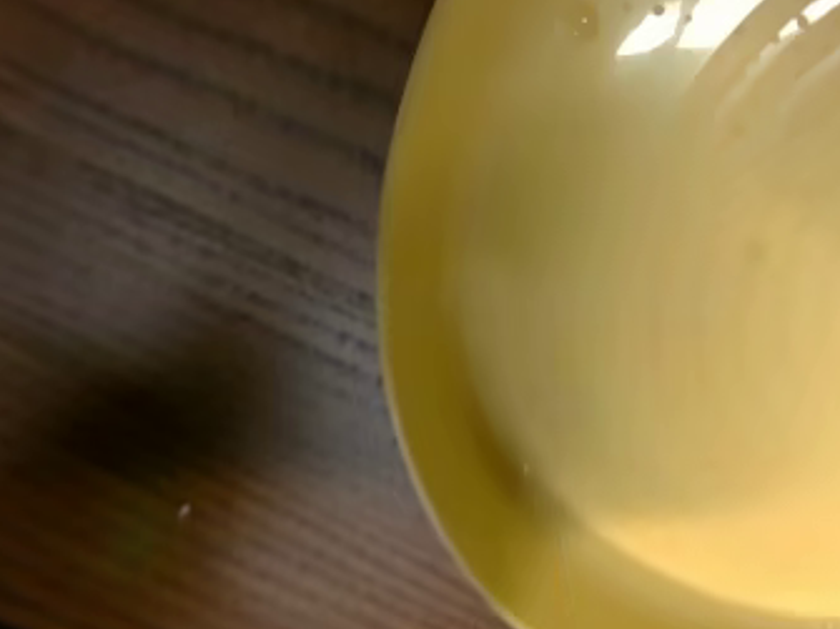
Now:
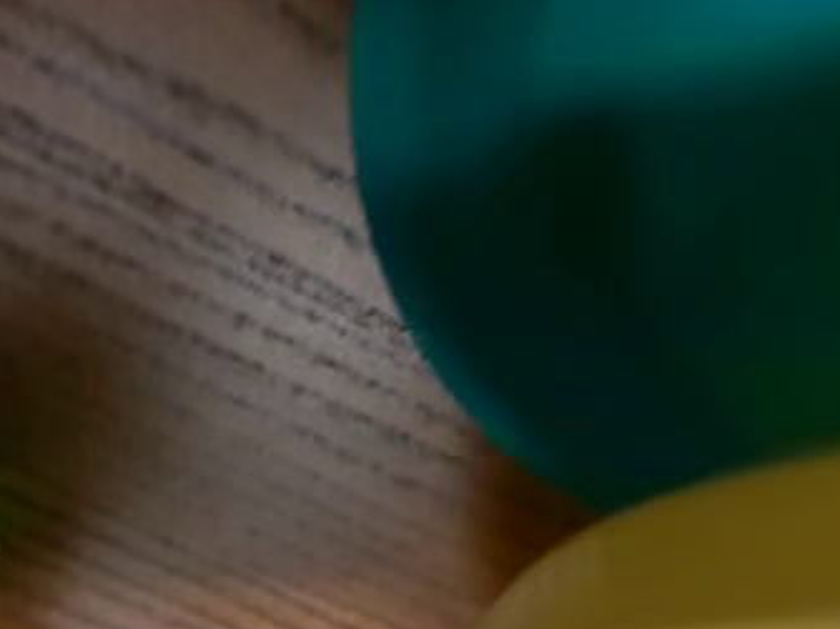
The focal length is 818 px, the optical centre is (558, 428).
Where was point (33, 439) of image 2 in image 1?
[215, 427]
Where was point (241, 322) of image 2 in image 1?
[344, 338]
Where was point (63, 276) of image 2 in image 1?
[238, 316]
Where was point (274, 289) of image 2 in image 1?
[361, 316]
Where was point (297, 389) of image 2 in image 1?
[379, 380]
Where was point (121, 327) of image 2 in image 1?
[271, 346]
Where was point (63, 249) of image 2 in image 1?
[239, 299]
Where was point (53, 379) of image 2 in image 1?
[229, 384]
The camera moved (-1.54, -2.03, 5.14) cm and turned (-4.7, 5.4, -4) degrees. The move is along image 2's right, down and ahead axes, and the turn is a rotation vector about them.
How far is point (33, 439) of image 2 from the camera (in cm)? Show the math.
In image 1: (215, 427)
Lens distortion: small
Corrected for the turn = (215, 427) rotated by (4.7, -5.4, 4) degrees = (122, 330)
Disparity in y = 330 - 439 = -109 px
Pixels from centre = 330 - 428 = -98 px
Depth = (focal length × move down - pixels from centre × move ahead) / disparity = (818 × (-2.03) - (-98) × 5.14) / (-109) = (-1660.54 - (-503.72)) / (-109) = -1156.82 / (-109) = 10.6 cm
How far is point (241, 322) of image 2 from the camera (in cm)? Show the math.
In image 1: (344, 338)
Lens distortion: small
Corrected for the turn = (344, 338) rotated by (4.7, -5.4, 4) degrees = (265, 247)
Disparity in y = 247 - 322 = -75 px
Pixels from centre = 247 - 428 = -181 px
Depth = (focal length × move down - pixels from centre × move ahead) / disparity = (818 × (-2.03) - (-181) × 5.14) / (-75) = (-1660.54 - (-930.34)) / (-75) = -730.2 / (-75) = 9.7 cm
